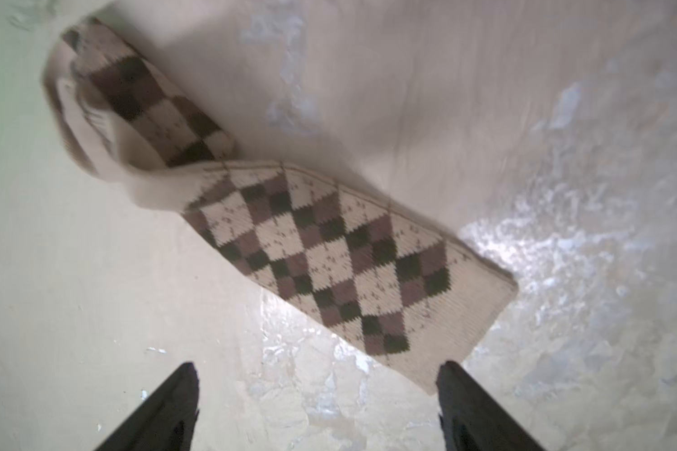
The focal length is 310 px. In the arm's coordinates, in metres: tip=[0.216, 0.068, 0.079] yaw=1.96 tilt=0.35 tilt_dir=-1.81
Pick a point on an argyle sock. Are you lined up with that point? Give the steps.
Argyle sock: pixel (320, 252)
Spot straight below the gripper: (358, 278)
Gap right in the picture ≈ -0.020 m
Gap up in the picture ≈ 0.012 m
Picture right, in the arm's axes = (cos(yaw), sin(yaw)) = (cos(1.96), sin(1.96)) = (-0.379, 0.925)
Picture up, in the arm's axes = (-sin(yaw), cos(yaw)) = (-0.925, -0.379)
Move = gap right · picture right + gap up · picture up = -0.020 · (-0.379, 0.925) + 0.012 · (-0.925, -0.379) = (-0.004, -0.023) m
Goal = tip + move = (0.216, 0.068) + (-0.004, -0.023) = (0.212, 0.045) m
Length of the move = √((-0.004)² + (-0.023)²) = 0.023 m
Lined up (within 0.02 m)? 0.023 ≥ 0.02, so no
